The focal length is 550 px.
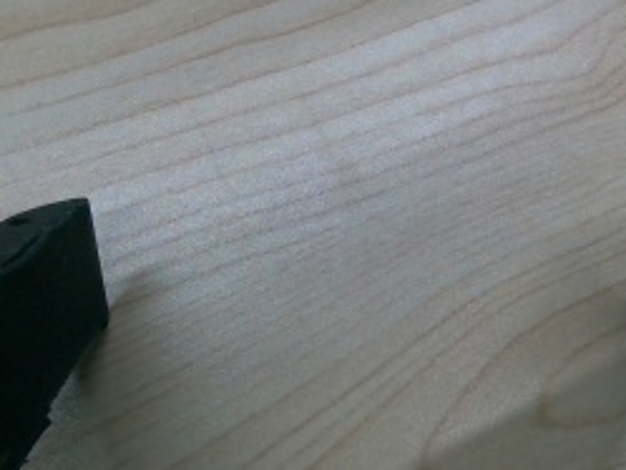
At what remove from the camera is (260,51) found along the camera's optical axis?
0.389 feet

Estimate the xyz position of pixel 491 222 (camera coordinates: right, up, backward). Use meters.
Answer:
(0.034, 0.002, -0.102)

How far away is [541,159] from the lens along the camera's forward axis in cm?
10.7

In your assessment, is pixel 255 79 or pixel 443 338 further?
pixel 255 79

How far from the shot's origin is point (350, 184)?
10.6 centimetres

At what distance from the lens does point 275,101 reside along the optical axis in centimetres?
11.4

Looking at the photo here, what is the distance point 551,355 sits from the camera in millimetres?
92

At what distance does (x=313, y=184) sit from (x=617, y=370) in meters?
0.06

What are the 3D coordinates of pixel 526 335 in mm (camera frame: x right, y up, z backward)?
(37, -18, -94)

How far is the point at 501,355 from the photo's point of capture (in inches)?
3.64

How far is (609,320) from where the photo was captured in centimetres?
9.4

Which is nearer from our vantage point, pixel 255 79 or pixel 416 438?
pixel 416 438

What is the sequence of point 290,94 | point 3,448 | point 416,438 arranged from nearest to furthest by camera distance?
1. point 3,448
2. point 416,438
3. point 290,94

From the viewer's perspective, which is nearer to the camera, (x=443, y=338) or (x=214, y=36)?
(x=443, y=338)

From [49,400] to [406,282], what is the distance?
59 mm

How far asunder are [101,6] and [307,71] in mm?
50

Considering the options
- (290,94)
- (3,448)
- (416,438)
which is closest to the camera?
(3,448)

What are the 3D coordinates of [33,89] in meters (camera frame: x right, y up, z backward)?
(-0.059, 0.031, -0.116)

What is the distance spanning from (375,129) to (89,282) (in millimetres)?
61

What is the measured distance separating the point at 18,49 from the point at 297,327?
87mm

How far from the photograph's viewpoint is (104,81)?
0.12 metres

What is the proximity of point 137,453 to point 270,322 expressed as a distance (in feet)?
0.10

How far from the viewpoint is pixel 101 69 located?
118mm
